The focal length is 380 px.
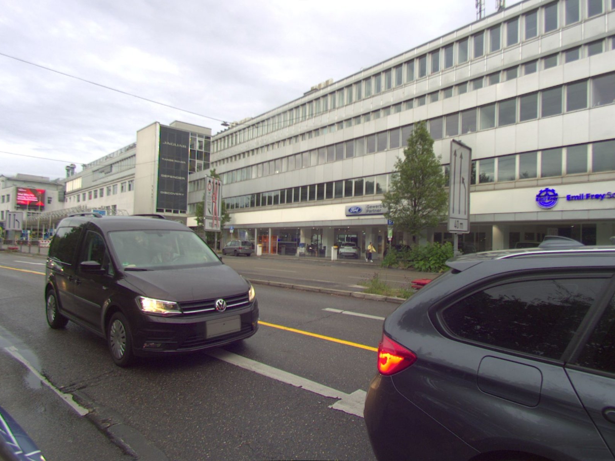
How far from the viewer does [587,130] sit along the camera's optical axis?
20.8m

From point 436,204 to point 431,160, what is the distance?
3307 millimetres

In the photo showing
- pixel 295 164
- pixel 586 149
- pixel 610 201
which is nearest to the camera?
pixel 610 201

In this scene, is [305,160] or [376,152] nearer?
[376,152]

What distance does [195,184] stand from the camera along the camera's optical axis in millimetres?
60171

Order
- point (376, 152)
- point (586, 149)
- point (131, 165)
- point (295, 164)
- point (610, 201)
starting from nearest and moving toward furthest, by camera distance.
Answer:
1. point (610, 201)
2. point (586, 149)
3. point (376, 152)
4. point (295, 164)
5. point (131, 165)

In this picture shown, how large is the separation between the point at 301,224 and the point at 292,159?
7.17m

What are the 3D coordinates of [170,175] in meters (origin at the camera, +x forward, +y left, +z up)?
(60.03, 21.50, 8.39)

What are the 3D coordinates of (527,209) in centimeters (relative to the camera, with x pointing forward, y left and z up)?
(2291, -1312, 123)

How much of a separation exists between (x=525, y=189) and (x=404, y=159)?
30.3ft

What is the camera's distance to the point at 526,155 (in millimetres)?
25680

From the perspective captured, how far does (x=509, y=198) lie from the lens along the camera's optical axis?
23763mm

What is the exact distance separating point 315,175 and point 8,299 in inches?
1207

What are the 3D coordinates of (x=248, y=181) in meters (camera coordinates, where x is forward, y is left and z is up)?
(47.49, 7.29, 5.85)

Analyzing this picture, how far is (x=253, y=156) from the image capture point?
2129 inches

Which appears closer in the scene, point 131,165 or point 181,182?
point 181,182

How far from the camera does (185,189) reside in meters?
61.6

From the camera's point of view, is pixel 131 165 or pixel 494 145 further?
pixel 131 165

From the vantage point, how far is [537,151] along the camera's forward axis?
74.9 feet

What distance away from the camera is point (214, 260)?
5.66 m

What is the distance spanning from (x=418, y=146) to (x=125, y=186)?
5883cm

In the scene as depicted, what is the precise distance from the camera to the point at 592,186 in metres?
20.5

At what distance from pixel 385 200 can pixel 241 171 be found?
25.4m
